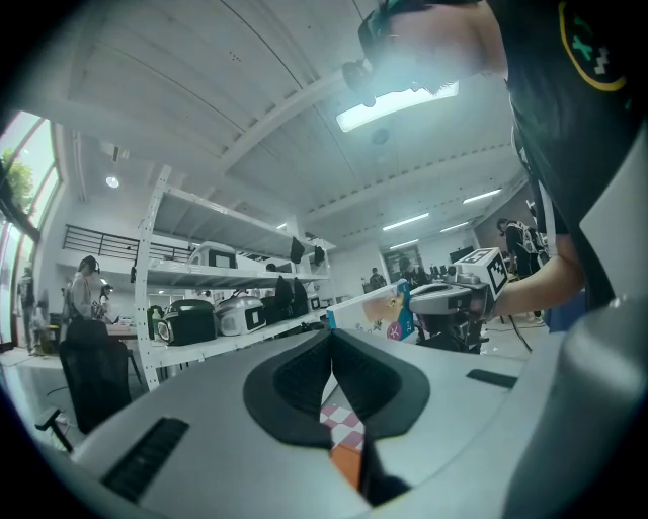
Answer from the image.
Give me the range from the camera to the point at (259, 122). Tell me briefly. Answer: 1.15 m or so.
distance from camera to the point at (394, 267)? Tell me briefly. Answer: Its depth is about 5.13 m.
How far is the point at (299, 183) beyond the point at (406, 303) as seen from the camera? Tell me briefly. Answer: Around 2.08 m deeper.
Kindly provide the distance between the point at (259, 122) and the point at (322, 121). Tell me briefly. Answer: It's about 0.67 m.
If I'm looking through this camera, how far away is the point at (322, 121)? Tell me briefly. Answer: 1.34 m or so.
